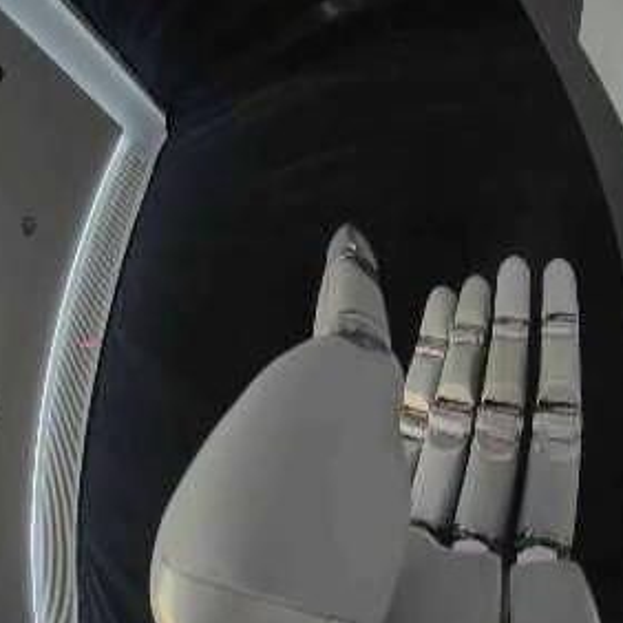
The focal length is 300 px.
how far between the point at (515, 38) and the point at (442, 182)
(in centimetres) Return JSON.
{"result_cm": 55.2}
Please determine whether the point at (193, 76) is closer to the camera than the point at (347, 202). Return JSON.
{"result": false}
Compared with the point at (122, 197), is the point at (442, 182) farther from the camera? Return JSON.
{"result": false}
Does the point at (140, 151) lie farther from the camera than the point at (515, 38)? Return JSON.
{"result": true}
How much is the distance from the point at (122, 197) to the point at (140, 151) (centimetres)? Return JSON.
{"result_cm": 27.7}
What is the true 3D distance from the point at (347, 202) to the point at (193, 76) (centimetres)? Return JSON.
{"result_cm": 136.3}
